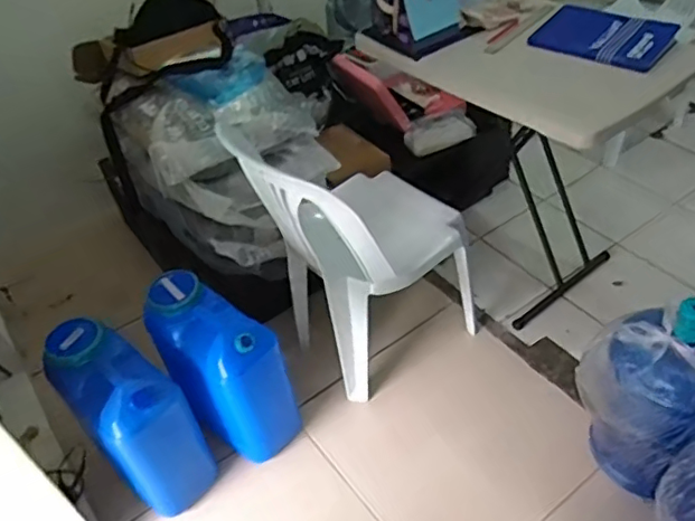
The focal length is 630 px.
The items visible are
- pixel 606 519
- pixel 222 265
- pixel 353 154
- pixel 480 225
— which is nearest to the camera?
pixel 606 519

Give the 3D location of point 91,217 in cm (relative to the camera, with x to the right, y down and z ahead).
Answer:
(-76.0, -12.8, 187.9)

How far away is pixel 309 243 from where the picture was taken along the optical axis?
125.7 cm

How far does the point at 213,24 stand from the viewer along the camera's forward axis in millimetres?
1538

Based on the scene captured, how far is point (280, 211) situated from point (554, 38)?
0.720m

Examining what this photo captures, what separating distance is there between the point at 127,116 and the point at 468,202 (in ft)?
3.605

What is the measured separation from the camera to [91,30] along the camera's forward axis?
1.710 m

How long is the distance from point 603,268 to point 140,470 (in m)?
1.261

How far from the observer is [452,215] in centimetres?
144.3

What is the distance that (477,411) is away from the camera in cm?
146.2

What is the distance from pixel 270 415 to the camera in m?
1.383

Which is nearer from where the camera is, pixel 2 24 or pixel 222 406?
pixel 222 406

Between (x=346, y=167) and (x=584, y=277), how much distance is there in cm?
71.5

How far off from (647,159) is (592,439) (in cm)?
105.7

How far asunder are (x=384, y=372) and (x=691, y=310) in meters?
0.727

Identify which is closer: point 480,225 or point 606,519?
point 606,519

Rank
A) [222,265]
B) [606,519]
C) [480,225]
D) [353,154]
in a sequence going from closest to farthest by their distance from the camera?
[606,519]
[222,265]
[353,154]
[480,225]

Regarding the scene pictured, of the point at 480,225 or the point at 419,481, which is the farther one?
the point at 480,225

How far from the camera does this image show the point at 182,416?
1.281m

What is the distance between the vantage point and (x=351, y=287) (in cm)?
136.4

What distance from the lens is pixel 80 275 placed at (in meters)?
1.861

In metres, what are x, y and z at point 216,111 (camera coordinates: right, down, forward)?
(-0.301, -0.344, 1.453)

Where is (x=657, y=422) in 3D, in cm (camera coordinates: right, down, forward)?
(56.1, 29.3, 112.8)
